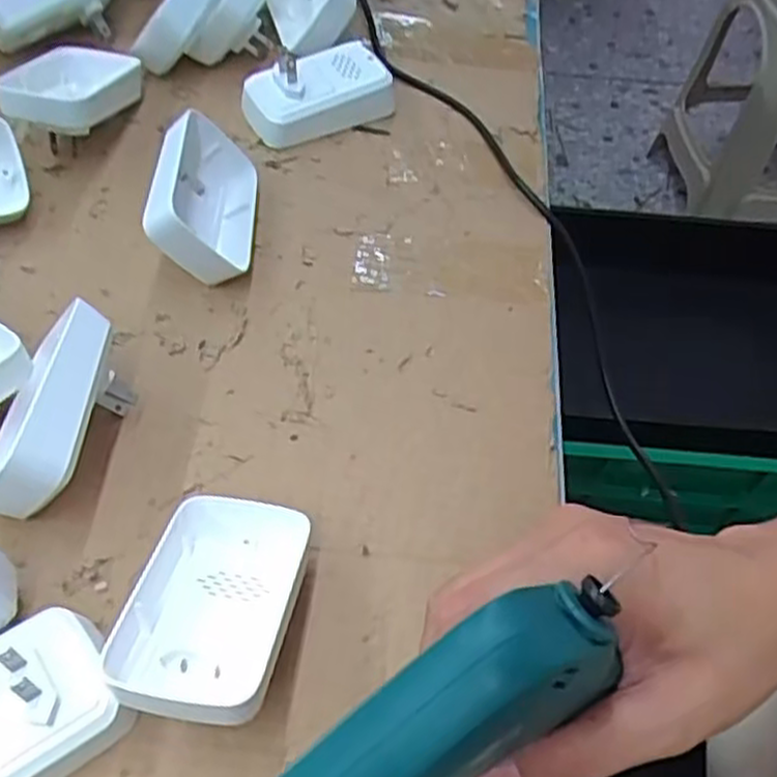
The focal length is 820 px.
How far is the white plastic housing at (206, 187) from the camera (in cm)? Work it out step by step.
Endpoints: (199, 111), (199, 281)
Real size ~ 9.4 cm
Apparent size = 281 - 111 = 170 px
Distance from the camera = focal length * real size / apparent size = 820 * 9.4 / 170 = 45.3 cm
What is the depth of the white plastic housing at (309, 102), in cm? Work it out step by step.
Endpoints: (245, 118), (390, 72)
Real size ~ 9.8 cm
Apparent size = sqrt((390 - 245)**2 + (118 - 72)**2) = 152 px
Distance from the camera = focal length * real size / apparent size = 820 * 9.8 / 152 = 52.9 cm
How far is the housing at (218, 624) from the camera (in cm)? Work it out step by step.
Endpoints: (240, 498), (168, 718)
Real size ~ 9.3 cm
Apparent size = sqrt((240 - 168)**2 + (718 - 498)**2) = 231 px
Distance from the camera = focal length * real size / apparent size = 820 * 9.3 / 231 = 33.0 cm
